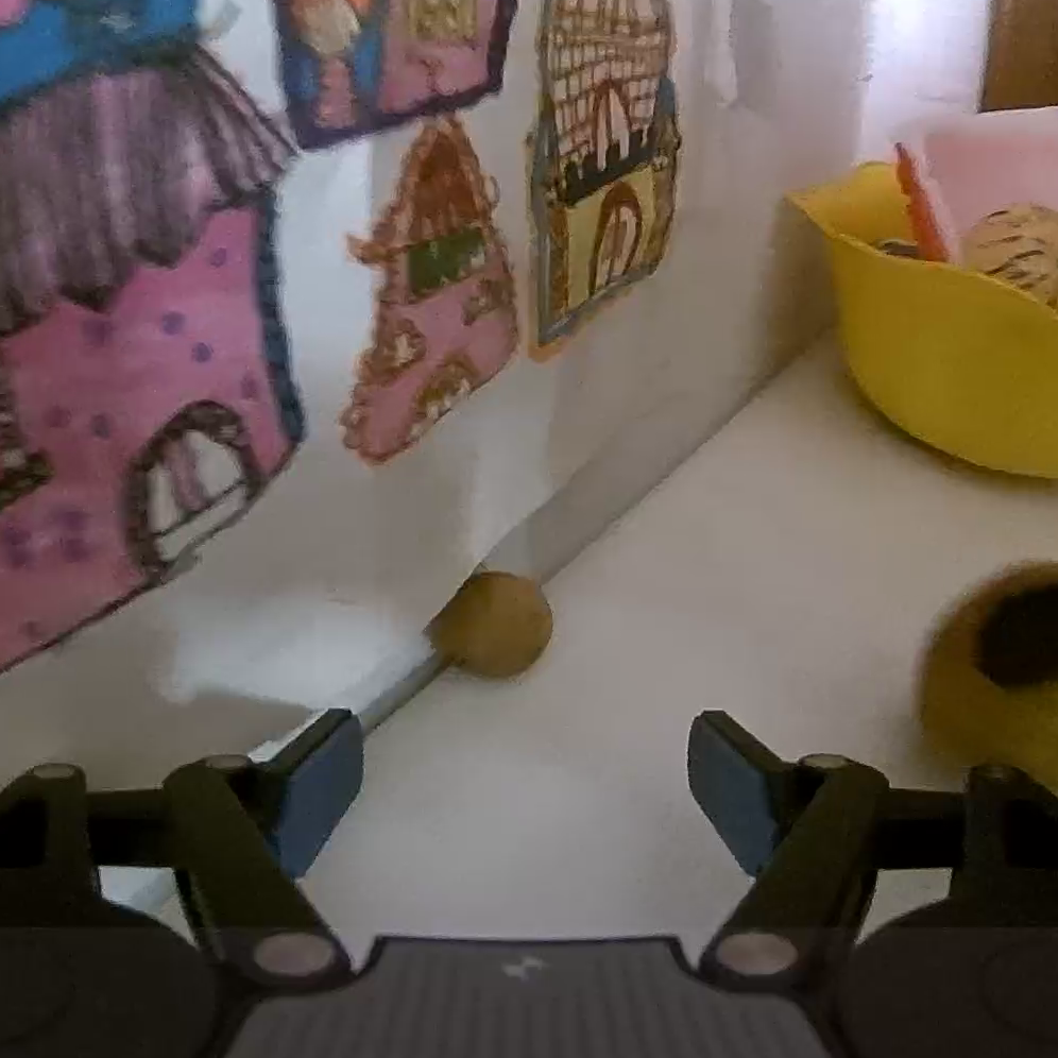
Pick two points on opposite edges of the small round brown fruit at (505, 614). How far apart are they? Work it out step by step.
Physical span: about 2.9 cm
Opposite edges: (460, 668), (533, 582)
Apparent span = sqrt((533 - 460)^2 + (668 - 582)^2) = 113 px
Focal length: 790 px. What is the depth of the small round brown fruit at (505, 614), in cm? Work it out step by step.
Distance from the camera = focal length * physical span / apparent span = 790 * 2.9 / 113 = 20.3 cm
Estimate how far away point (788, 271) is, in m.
0.35
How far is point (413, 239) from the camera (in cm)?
12.4
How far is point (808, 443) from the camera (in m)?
0.32
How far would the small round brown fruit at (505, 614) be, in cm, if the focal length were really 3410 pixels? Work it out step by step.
Distance from the camera = focal length * physical span / apparent span = 3410 * 2.9 / 113 = 87.5 cm
